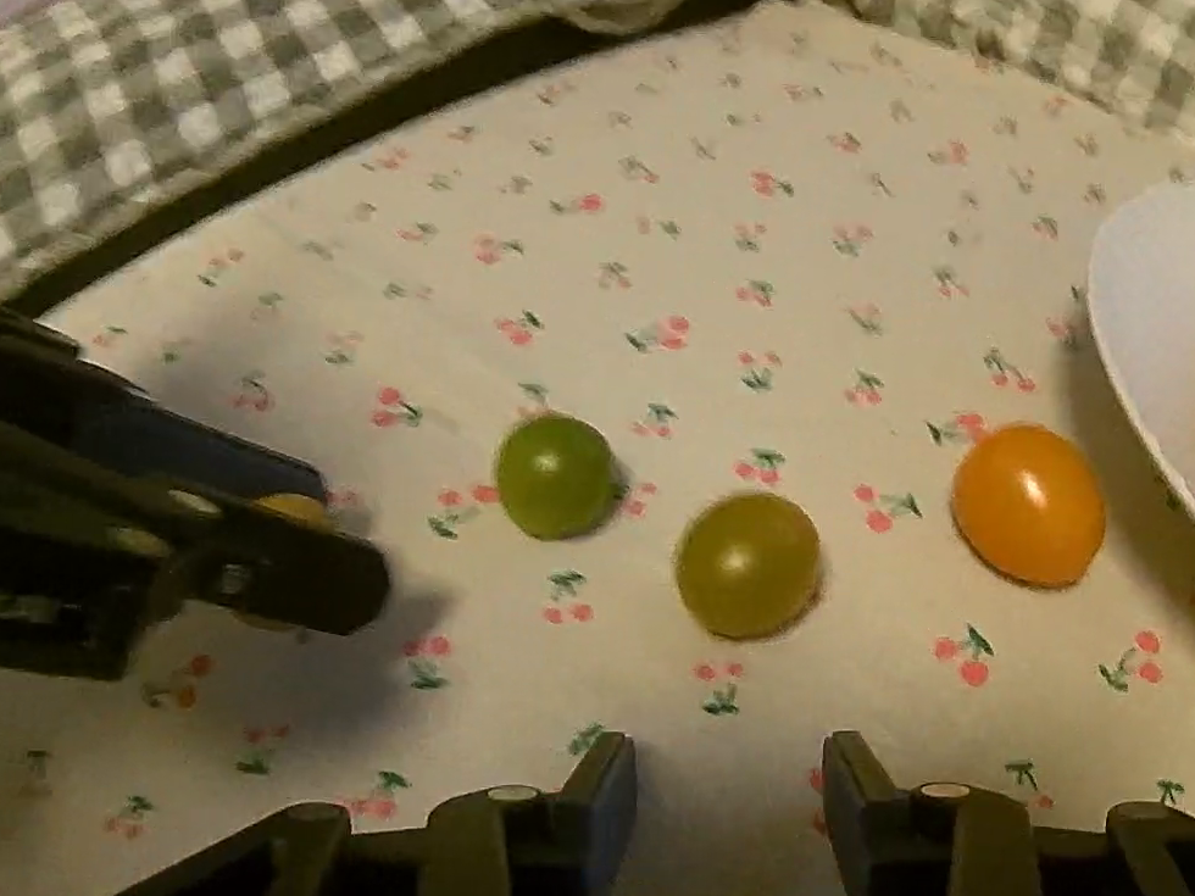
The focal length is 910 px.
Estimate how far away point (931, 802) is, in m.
0.099
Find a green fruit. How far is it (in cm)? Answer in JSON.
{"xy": [551, 474], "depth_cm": 19.0}
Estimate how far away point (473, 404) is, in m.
0.227
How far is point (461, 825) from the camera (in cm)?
8.8
